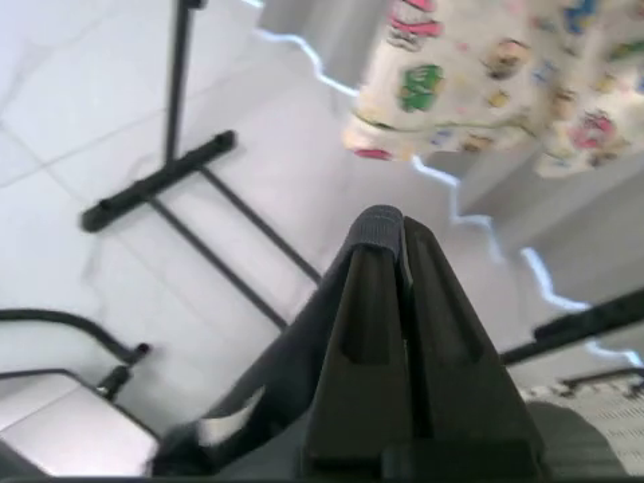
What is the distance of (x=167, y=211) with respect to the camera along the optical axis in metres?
0.959

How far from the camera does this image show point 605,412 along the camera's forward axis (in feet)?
2.259

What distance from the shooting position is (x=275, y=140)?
1158 millimetres

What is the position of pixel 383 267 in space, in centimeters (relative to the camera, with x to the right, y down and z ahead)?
(1.3, 0.5, 9.1)

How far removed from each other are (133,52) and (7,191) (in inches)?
18.35

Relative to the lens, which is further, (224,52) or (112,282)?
(224,52)

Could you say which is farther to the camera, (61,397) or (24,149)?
(24,149)

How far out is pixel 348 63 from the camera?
50.25 inches

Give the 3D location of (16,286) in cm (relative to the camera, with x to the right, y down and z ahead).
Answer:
(-53.4, 7.9, 80.5)

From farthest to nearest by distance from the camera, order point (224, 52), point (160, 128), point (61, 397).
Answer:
1. point (224, 52)
2. point (160, 128)
3. point (61, 397)

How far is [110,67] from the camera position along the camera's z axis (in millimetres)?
1077

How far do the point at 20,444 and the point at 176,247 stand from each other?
478mm

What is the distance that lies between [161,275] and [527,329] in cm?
95.7

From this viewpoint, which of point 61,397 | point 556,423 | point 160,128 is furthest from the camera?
point 160,128

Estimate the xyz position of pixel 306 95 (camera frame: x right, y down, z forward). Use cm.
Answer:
(-4.2, -42.4, 127.1)

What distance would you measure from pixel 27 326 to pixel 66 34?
0.706m

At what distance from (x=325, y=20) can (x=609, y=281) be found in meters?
1.084

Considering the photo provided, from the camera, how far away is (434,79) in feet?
1.254

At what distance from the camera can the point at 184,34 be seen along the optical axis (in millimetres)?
673

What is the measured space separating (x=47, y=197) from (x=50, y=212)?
0.107 ft

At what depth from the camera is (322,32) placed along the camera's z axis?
128.0 cm

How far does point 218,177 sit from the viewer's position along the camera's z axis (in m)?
1.042
